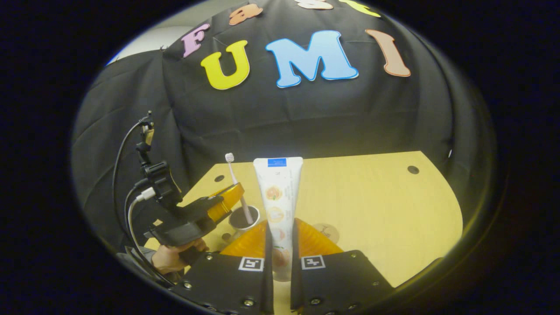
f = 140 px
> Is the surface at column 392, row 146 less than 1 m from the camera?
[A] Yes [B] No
[A]
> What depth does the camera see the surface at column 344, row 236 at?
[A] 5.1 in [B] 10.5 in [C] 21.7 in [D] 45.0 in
[B]
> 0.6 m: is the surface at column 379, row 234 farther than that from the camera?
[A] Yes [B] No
[B]
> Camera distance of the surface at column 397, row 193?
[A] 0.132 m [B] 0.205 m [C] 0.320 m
[C]
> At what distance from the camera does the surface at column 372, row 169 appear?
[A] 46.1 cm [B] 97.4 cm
[A]
